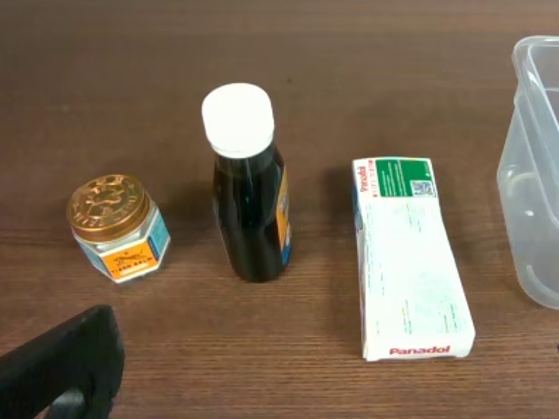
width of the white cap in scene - 0.029 meters
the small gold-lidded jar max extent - 0.058 meters
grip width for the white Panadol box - 0.049 meters
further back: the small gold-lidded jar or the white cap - The small gold-lidded jar
